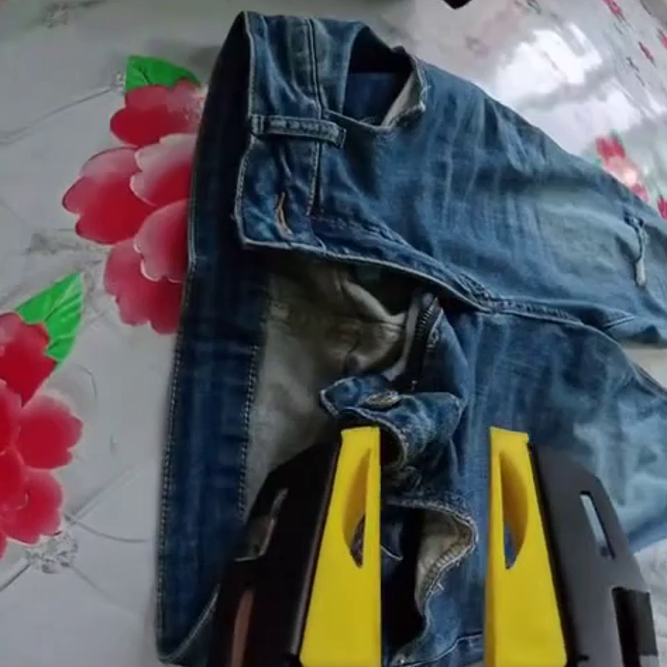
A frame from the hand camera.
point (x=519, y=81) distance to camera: 15.9 inches
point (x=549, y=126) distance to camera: 16.0 inches
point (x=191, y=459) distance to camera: 8.0 inches
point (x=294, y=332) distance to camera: 9.3 inches
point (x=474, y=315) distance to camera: 10.0 inches
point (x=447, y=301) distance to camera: 9.7 inches
